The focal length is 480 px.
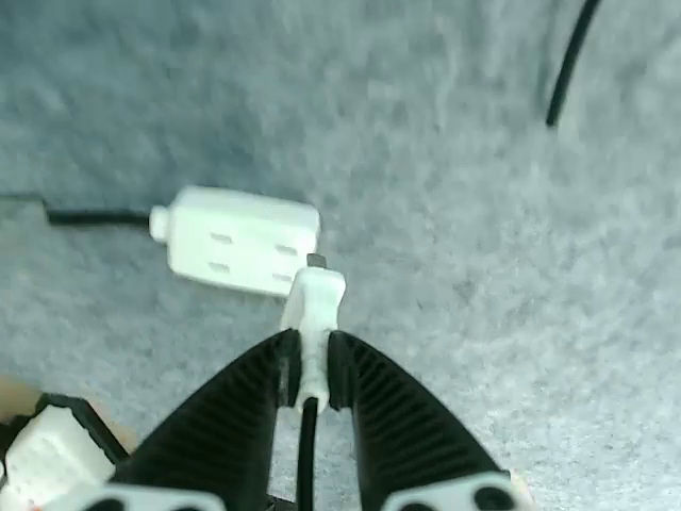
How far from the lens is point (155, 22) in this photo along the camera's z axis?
0.457ft

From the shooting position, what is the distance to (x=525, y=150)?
16.4 cm

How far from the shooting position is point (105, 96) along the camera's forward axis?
0.150 meters

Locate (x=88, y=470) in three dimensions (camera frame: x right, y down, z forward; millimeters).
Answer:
(-124, 101, 227)

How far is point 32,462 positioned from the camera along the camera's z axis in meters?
0.219

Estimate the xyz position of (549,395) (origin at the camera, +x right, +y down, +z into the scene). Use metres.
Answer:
(0.095, 0.067, 0.233)

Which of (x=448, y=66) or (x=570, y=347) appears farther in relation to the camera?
(x=570, y=347)

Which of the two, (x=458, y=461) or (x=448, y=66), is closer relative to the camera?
(x=458, y=461)

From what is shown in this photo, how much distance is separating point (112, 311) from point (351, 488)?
158mm

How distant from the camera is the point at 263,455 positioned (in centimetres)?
9.2

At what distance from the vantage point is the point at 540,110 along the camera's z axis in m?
0.157

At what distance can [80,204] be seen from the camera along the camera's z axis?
0.556 ft

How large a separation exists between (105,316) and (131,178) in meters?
0.065

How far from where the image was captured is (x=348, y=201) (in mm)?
172

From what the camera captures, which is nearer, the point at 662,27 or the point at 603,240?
the point at 662,27

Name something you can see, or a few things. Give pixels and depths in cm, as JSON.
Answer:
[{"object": "white two-prong plug", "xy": [313, 303], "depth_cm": 13.9}, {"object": "white outlet socket", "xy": [236, 241], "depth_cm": 16.0}]

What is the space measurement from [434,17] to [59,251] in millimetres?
155
